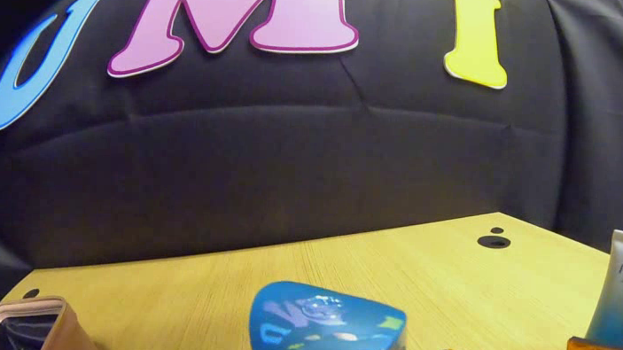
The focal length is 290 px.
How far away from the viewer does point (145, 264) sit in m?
0.43

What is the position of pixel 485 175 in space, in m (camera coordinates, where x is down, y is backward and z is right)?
(-0.010, -0.486, 0.331)

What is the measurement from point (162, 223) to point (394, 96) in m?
0.43

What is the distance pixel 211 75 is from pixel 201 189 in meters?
0.19

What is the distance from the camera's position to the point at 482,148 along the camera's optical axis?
0.47 metres

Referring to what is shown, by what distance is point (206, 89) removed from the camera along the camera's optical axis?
1.217ft

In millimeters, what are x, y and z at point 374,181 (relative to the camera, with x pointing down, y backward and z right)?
(11, -455, 100)

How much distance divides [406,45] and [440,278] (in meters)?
0.39

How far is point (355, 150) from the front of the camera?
43.4cm

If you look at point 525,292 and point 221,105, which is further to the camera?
point 221,105

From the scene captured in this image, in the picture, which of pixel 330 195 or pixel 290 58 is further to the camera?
pixel 330 195

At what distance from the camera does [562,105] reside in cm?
48.0

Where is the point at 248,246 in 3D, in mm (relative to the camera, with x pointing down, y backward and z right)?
(131, -466, -110)

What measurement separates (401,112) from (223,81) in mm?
270

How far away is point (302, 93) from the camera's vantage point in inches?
15.58

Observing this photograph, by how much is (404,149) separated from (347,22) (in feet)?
0.82

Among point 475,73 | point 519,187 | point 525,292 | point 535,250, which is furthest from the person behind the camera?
point 519,187

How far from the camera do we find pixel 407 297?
0.27 meters

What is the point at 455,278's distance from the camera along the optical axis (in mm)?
290

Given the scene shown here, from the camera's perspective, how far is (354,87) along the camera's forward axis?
404 millimetres

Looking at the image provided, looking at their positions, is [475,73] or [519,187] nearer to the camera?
[475,73]

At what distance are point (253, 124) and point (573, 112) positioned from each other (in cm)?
72.2

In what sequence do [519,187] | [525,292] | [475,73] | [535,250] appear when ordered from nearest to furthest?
1. [525,292]
2. [535,250]
3. [475,73]
4. [519,187]
